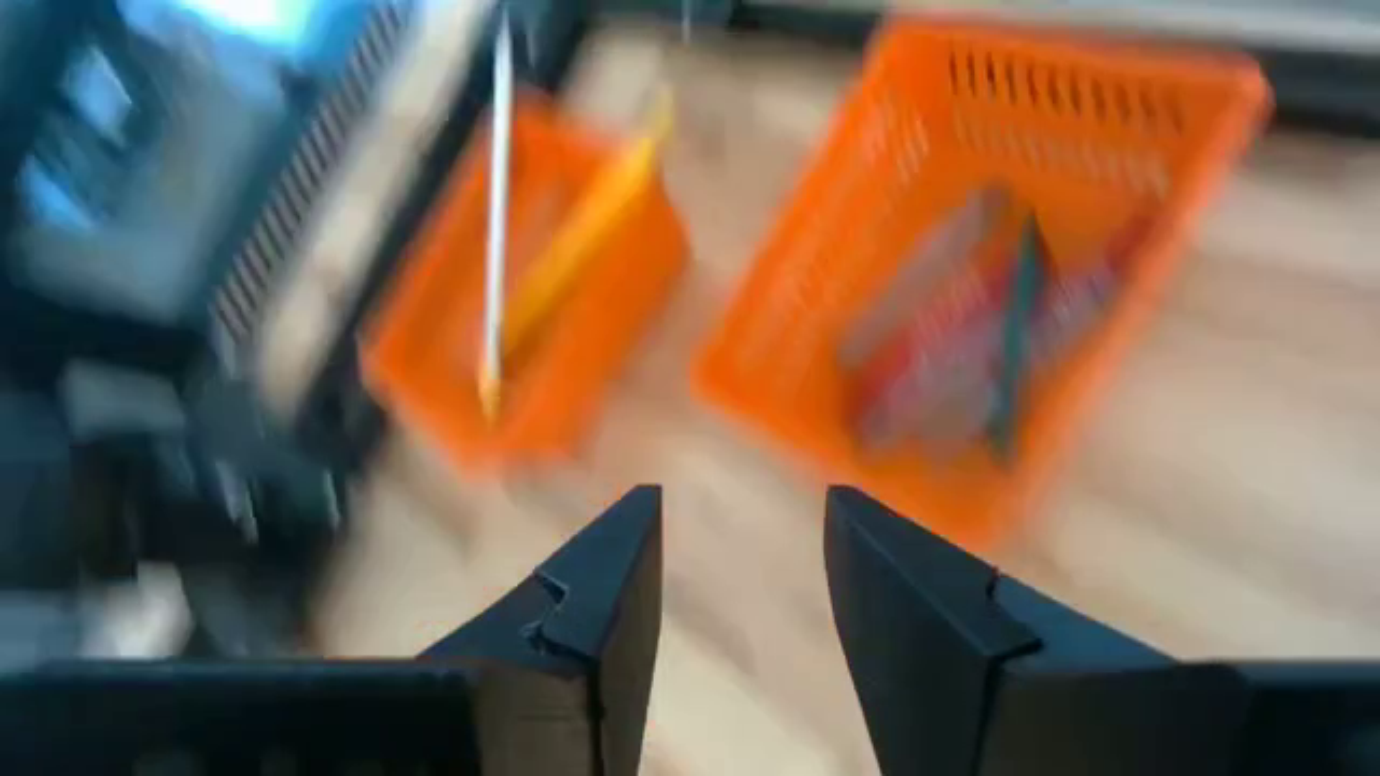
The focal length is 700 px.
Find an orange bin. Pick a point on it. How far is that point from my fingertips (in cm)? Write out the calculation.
Where the fingertips would meet: pixel (753, 510), depth ≈ 10.9 cm
Orange bin: pixel (1109, 128), depth ≈ 22.3 cm
Forward = object depth - fingertip depth = 22.3 - 10.9 = 11.4 cm
Right of the fingertips ≈ 12.6 cm
Down from the fingertips ≈ -10.3 cm
Distance = √(forward² + right² + down²) = √(11.4² + 12.6² + (-10.3)²) = 19.9 cm
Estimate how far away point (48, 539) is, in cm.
30.1
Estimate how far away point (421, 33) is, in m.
0.51
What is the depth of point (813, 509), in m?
0.27
